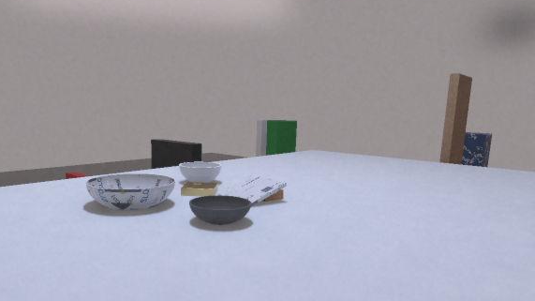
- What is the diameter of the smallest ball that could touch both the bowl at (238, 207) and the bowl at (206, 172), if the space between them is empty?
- Approx. 10.0 in.
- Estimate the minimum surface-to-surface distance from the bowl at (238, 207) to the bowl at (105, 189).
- Approx. 2.9 in.
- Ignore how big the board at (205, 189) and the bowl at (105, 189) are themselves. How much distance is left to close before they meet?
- Approx. 1.7 in.
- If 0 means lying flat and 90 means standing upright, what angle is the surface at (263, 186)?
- Approx. 19 deg.
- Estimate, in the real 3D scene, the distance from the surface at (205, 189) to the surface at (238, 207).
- Approx. 6.9 in.
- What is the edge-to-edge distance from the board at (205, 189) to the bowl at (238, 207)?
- Approx. 5.4 in.
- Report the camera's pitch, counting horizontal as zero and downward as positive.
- Approx. 6 deg.
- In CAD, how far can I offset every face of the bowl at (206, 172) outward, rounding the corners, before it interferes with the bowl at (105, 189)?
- Approx. 5.2 in.
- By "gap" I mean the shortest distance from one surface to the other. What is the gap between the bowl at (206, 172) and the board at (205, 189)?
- Approx. 1.5 in.
